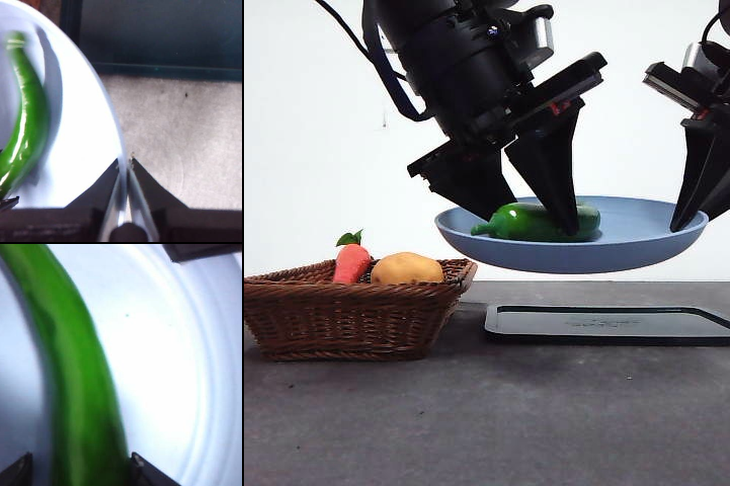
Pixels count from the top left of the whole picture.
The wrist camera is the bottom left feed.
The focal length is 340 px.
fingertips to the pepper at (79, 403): 2.4 cm.
